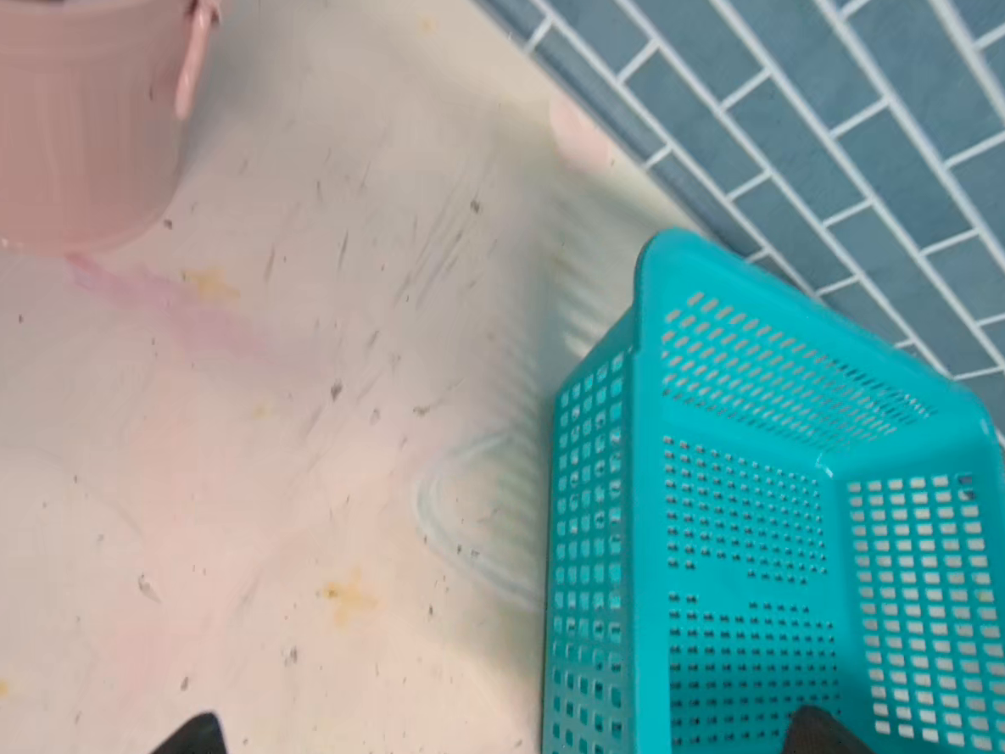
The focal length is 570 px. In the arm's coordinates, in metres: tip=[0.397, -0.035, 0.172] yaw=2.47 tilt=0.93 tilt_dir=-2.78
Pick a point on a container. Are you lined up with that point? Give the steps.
Container: pixel (24, 105)
Spot straight below the gripper: (270, 639)
Offset right in the picture: about -0.095 m
Offset up in the picture: about 0.134 m
Picture right, in the arm's axes = (cos(yaw), sin(yaw)) = (cos(2.47), sin(2.47)) = (-0.783, 0.622)
Picture up, in the arm's axes = (-sin(yaw), cos(yaw)) = (-0.622, -0.783)
Move = offset right * picture right + offset up * picture up = -0.095 * (-0.783, 0.622) + 0.134 * (-0.622, -0.783) = (-0.009, -0.164) m
Target = tip + move = (0.397, -0.035) + (-0.009, -0.164) = (0.388, -0.199) m
Length of the move = sqrt((-0.009)^2 + (-0.164)^2) = 0.164 m
Lined up (within 0.02 m)? 0.164 >= 0.02, so no
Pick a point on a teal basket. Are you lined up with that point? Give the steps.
Teal basket: pixel (787, 561)
Spot straight below the gripper: (270, 639)
Offset right in the picture: about 0.365 m
Offset up in the picture: about 0.032 m
Picture right, in the arm's axes = (cos(yaw), sin(yaw)) = (cos(2.47), sin(2.47)) = (-0.783, 0.622)
Picture up, in the arm's axes = (-sin(yaw), cos(yaw)) = (-0.622, -0.783)
Move = offset right * picture right + offset up * picture up = 0.365 * (-0.783, 0.622) + 0.032 * (-0.622, -0.783) = (-0.306, 0.202) m
Target = tip + move = (0.397, -0.035) + (-0.306, 0.202) = (0.091, 0.167) m
Length of the move = sqrt((-0.306)^2 + 0.202^2) = 0.367 m
Lined up (within 0.02 m)? 0.367 >= 0.02, so no
